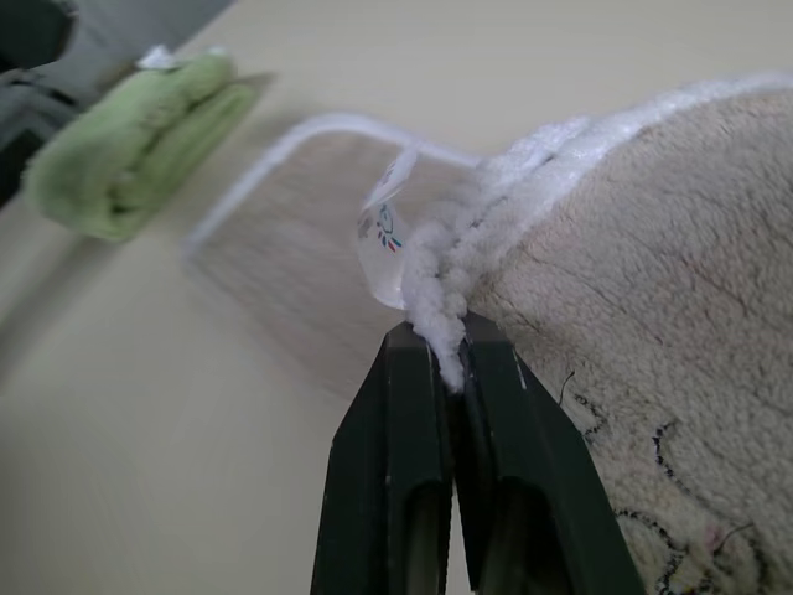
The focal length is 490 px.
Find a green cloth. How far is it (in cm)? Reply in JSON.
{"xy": [105, 174], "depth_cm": 30.5}
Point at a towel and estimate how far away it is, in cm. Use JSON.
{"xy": [628, 257], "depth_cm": 10.1}
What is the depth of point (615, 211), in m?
0.108
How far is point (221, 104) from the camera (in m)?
0.358
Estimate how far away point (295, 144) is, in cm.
28.8
